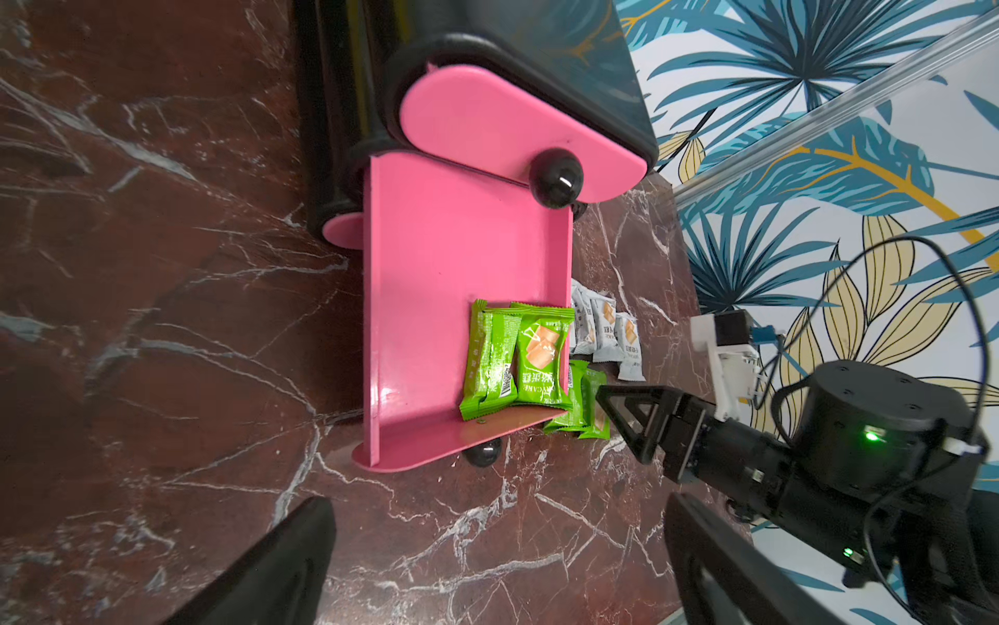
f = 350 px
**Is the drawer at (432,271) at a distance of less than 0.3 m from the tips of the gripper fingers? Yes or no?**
yes

